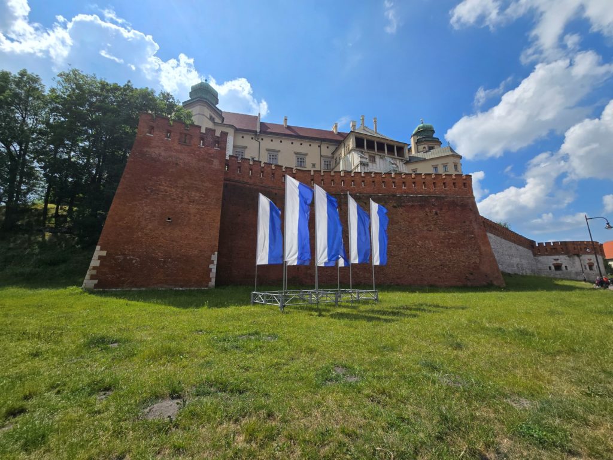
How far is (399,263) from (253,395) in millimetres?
18256

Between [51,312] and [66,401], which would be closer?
[66,401]

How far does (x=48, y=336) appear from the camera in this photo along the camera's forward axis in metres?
5.92

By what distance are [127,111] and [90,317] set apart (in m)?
19.7

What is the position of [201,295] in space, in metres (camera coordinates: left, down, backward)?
(5.02, 3.13, -12.88)

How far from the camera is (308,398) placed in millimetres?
3391

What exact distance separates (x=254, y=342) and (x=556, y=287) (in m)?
25.0

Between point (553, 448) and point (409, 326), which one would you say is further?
point (409, 326)

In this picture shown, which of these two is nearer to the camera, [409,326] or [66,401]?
[66,401]

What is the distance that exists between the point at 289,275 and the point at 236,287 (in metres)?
3.95

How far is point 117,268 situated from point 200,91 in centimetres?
3199

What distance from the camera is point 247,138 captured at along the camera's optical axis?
4094 cm

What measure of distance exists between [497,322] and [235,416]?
764 centimetres

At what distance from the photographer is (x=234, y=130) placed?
131ft

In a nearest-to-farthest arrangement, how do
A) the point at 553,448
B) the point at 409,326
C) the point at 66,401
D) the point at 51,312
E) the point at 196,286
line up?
the point at 553,448 → the point at 66,401 → the point at 409,326 → the point at 51,312 → the point at 196,286

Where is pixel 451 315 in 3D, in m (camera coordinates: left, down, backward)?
(-4.65, 2.75, -8.64)

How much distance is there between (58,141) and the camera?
65.1 feet

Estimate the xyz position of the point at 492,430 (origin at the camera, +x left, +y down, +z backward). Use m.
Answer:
(-1.88, 2.02, -2.72)

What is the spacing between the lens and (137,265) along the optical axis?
13.9 meters

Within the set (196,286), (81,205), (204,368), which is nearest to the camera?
(204,368)

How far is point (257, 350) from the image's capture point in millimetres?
5180

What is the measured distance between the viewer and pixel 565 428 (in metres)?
2.69

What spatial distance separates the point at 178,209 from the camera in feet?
50.6
